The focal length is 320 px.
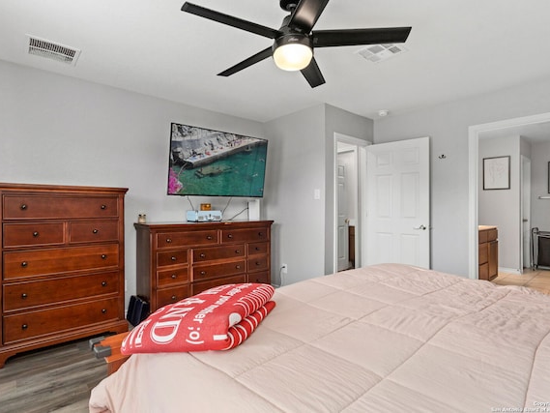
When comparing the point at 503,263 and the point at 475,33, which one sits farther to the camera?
the point at 503,263

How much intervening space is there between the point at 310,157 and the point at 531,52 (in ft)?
7.28

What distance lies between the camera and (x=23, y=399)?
193 cm

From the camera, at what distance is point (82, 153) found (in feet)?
10.1

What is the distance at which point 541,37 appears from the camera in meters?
2.41

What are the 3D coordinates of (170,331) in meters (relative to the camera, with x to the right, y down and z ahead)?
(-0.36, 0.43, 1.08)

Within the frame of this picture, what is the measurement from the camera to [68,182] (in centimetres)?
299

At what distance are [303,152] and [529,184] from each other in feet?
15.1

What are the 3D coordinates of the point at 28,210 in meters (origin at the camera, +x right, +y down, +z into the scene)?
(-1.91, 0.03, 2.39)

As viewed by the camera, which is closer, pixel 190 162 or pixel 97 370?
pixel 97 370

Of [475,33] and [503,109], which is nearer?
[475,33]

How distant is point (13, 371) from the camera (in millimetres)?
2237

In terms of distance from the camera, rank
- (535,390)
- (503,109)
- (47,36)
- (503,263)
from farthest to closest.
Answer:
1. (503,263)
2. (503,109)
3. (47,36)
4. (535,390)

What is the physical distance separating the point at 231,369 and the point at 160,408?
0.21 m

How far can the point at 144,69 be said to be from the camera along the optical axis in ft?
9.24

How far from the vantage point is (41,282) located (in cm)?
245

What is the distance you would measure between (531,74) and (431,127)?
1060 millimetres

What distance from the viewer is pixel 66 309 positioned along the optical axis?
2.56m

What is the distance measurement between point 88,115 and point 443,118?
12.9ft

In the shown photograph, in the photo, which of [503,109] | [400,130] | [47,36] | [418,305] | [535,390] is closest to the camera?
[535,390]

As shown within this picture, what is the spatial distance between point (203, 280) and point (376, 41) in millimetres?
2694

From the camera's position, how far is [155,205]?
3.59m

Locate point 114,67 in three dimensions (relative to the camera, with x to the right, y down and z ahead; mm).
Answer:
(-1427, -1236, 2772)
